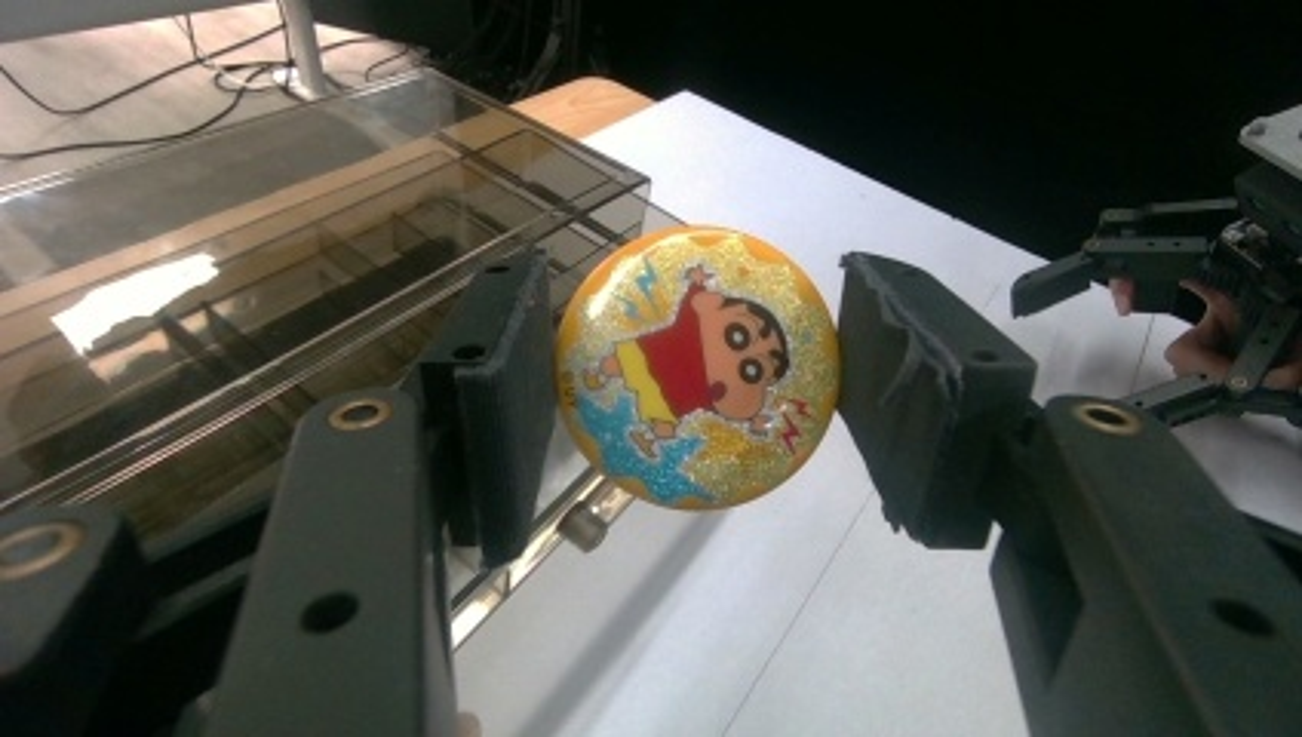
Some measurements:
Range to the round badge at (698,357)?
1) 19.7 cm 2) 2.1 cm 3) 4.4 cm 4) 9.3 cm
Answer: 4
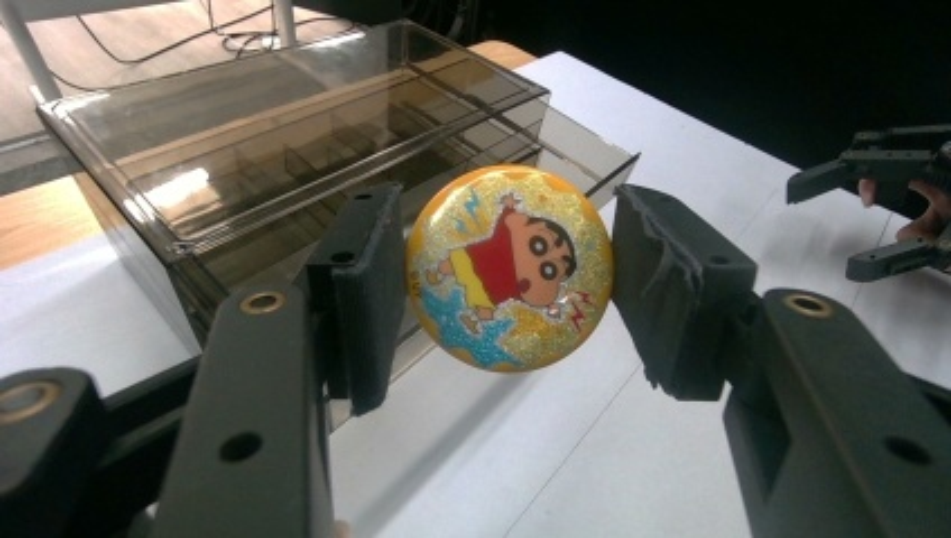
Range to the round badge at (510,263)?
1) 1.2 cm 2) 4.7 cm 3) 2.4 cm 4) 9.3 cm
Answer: 4
